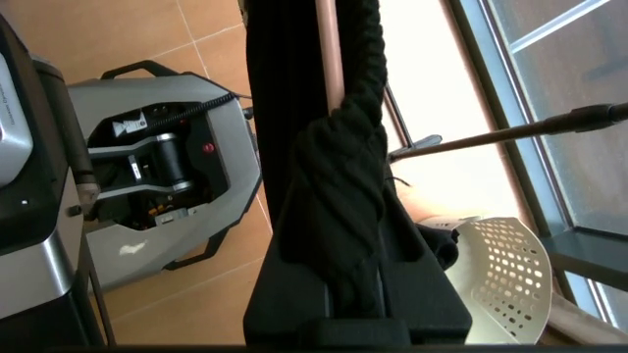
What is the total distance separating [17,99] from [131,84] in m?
0.640

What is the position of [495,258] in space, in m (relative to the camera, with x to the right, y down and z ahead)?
(0.627, 0.276, 1.061)

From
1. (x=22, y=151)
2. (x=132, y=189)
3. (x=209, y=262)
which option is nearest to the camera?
(x=22, y=151)

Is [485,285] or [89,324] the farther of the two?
[485,285]

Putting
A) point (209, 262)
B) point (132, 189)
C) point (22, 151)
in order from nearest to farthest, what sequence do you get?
point (22, 151) → point (132, 189) → point (209, 262)

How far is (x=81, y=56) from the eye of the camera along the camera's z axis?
105.1 centimetres

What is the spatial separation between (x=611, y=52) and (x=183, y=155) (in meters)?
1.245

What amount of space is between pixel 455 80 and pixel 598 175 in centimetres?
56.9

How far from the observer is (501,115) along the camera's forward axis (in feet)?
3.661

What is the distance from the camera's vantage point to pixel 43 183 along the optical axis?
0.289m

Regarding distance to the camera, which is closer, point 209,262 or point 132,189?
point 132,189

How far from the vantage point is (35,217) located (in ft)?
0.924

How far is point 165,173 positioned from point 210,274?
408 millimetres

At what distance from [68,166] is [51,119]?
57mm

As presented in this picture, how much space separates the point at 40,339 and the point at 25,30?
1234 mm

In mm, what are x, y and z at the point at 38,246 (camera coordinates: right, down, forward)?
(-229, 59, 264)

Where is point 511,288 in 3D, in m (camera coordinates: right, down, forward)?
(0.674, 0.374, 1.042)

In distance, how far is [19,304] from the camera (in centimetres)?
25.4

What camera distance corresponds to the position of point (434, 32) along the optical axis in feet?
3.671

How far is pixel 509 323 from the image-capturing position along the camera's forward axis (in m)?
1.021

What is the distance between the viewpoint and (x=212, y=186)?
34.43 inches

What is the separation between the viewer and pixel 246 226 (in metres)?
1.088
